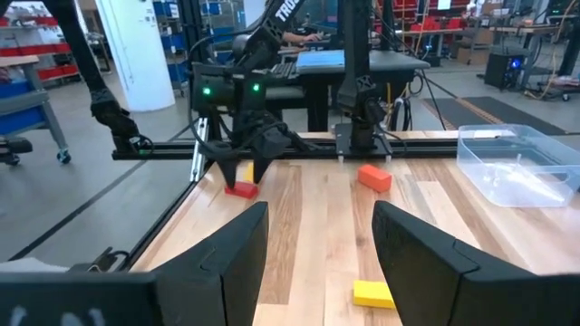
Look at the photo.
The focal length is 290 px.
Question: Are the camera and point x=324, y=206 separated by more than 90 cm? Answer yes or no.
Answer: No

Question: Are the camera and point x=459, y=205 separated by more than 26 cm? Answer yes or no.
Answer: Yes

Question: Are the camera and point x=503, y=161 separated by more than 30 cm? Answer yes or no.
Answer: Yes

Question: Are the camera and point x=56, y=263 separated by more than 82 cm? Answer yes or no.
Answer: Yes

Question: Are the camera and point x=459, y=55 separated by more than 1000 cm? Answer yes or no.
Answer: No

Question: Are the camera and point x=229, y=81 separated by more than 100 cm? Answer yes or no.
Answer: No

